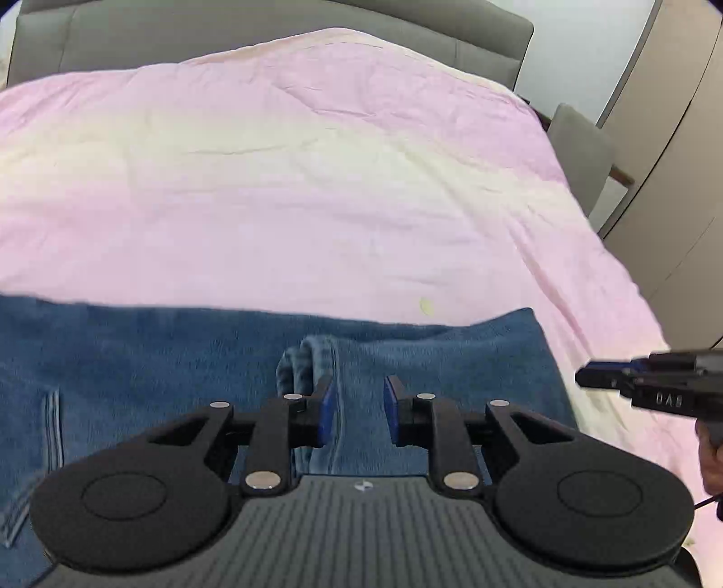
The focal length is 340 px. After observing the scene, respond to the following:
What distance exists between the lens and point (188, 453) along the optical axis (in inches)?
2.50

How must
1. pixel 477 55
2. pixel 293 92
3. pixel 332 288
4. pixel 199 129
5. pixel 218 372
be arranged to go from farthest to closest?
pixel 477 55 > pixel 293 92 > pixel 199 129 > pixel 332 288 > pixel 218 372

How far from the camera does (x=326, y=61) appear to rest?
1.928ft

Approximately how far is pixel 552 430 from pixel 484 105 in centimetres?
80.7

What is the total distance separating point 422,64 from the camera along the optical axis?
2.188 ft

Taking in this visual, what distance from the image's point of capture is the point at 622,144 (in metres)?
1.024

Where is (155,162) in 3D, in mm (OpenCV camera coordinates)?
(-237, -155, 304)

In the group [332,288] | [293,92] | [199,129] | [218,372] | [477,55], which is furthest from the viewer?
[477,55]

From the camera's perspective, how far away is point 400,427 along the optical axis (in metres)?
0.100

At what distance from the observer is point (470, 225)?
407 mm

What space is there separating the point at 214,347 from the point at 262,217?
0.486 feet

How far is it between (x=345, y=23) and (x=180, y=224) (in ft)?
2.699

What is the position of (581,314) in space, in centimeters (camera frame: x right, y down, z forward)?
(27.0, 1.6, 36.5)

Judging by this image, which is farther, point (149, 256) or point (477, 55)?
point (477, 55)

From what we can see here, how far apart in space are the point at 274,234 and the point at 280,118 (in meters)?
0.271

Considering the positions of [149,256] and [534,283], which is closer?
[149,256]

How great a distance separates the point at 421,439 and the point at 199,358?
0.151 meters

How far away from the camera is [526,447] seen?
0.068 meters

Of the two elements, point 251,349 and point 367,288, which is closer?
point 251,349

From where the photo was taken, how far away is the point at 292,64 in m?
0.571

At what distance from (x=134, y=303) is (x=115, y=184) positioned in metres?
0.165

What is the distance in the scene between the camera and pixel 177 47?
1.980 ft

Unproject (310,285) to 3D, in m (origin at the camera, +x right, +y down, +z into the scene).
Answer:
(-0.044, -0.013, 0.265)
